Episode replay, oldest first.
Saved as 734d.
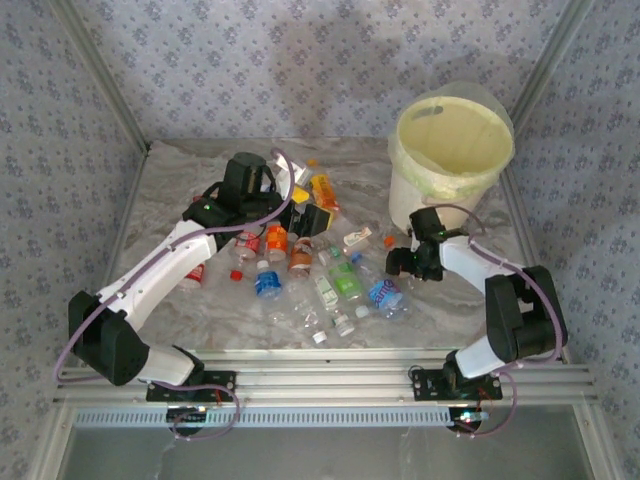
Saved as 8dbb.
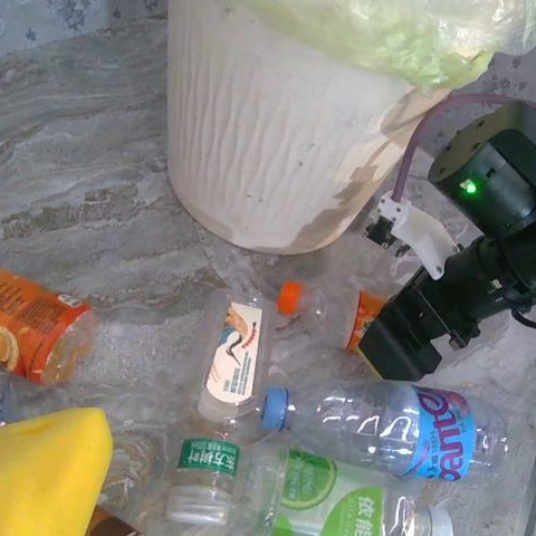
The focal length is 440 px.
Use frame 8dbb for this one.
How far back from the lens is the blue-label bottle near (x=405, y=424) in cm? 33.0 cm
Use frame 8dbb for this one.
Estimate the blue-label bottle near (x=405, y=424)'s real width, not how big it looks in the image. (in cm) 6.7 cm
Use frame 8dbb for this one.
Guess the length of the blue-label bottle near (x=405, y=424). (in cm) 19.5 cm
